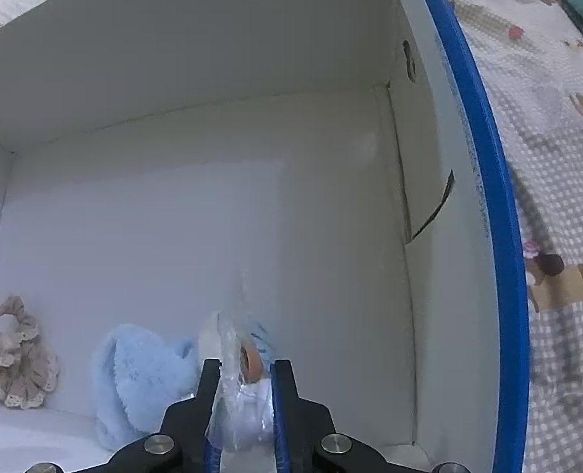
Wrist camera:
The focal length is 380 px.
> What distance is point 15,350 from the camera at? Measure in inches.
Roughly 7.6 in
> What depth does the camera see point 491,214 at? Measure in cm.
Roughly 8.5 cm
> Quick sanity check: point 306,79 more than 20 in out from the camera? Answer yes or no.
No
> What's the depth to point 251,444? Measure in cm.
Roughly 11.8 cm
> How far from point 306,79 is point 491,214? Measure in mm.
Roughly 178 mm
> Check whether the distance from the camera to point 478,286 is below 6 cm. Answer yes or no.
No
